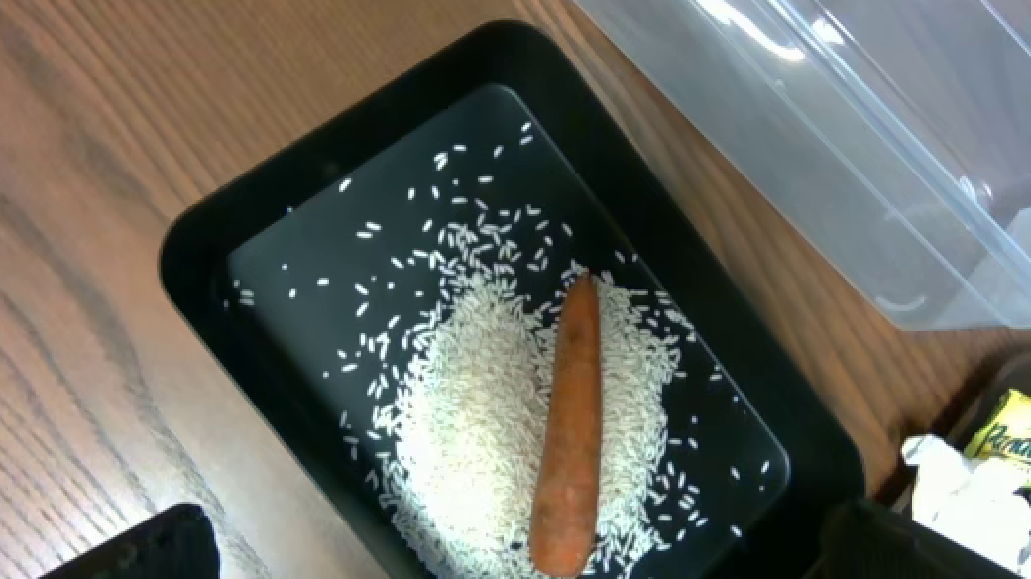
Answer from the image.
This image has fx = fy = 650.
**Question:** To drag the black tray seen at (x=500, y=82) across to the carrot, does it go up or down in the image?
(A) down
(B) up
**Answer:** A

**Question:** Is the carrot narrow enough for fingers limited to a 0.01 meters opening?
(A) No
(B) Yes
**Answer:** A

